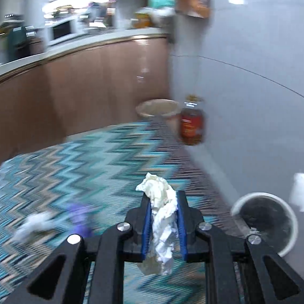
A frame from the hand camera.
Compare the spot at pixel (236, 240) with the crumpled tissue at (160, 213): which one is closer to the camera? spot at pixel (236, 240)
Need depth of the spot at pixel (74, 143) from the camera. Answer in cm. 42.9
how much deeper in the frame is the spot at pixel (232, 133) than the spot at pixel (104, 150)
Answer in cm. 37.2
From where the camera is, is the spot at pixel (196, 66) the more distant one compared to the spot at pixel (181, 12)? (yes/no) yes
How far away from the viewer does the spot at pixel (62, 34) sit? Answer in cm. 112.2
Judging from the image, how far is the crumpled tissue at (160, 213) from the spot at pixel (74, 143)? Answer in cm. 40.8
